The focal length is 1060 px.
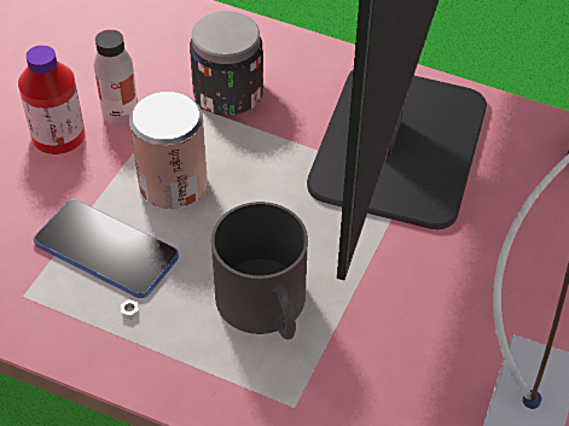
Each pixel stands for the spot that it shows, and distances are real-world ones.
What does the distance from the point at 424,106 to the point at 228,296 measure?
0.369 m

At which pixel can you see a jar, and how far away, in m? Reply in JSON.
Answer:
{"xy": [226, 63], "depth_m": 1.172}

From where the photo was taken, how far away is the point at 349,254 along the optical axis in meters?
0.948

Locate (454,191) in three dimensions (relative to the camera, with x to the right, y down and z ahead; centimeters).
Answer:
(18.7, -2.4, 115.7)

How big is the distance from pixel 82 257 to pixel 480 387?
419mm

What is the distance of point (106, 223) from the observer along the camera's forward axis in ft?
3.698

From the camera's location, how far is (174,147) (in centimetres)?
107.2

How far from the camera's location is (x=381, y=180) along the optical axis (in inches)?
45.90

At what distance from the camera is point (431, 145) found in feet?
3.935

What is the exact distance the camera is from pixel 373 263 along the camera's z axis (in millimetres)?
1108

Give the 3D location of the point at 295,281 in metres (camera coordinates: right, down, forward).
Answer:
(0.010, 0.065, 1.010)

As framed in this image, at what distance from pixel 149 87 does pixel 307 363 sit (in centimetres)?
41.7

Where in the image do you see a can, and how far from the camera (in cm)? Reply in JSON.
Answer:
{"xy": [169, 150], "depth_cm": 107.3}

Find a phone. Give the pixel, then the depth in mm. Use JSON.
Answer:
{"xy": [106, 247], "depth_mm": 1108}

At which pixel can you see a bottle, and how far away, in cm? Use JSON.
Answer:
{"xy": [51, 103], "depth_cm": 113.7}

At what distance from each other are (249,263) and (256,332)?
0.083 metres

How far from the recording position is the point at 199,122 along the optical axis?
1083 millimetres

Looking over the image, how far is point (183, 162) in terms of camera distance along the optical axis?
1.093 m
